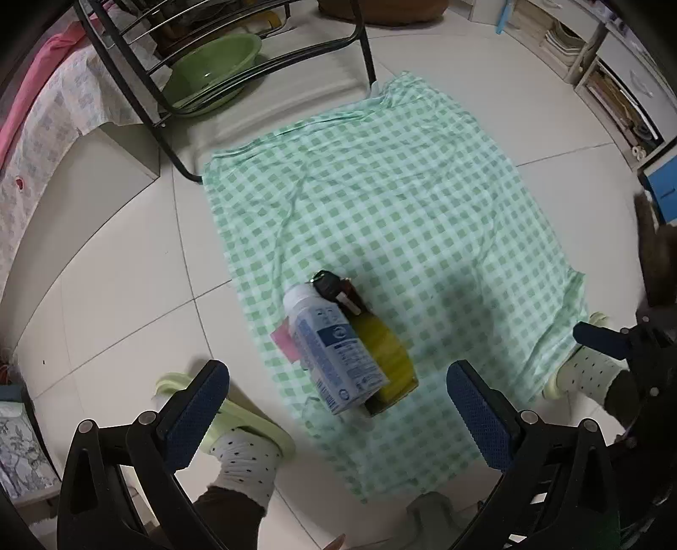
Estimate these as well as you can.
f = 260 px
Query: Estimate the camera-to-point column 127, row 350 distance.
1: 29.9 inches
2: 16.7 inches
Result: 2
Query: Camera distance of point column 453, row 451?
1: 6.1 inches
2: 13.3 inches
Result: 2
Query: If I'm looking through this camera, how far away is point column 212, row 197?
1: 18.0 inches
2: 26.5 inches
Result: 1
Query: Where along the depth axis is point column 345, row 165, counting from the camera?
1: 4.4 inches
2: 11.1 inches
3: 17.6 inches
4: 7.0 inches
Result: 3
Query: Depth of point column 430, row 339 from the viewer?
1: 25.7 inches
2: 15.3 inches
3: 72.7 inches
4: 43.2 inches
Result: 2
